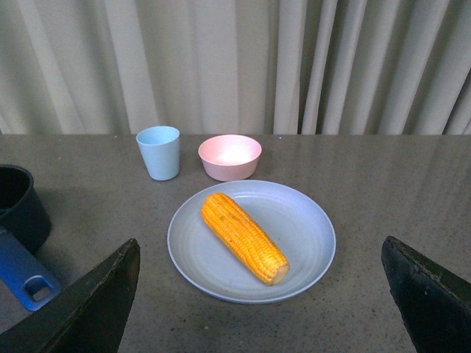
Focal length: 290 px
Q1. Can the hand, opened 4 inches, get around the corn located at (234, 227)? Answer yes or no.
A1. yes

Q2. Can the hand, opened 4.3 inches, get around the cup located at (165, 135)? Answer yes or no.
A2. yes

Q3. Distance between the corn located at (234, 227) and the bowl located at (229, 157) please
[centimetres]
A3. 25 centimetres

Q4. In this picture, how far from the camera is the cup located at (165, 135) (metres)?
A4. 0.56 metres

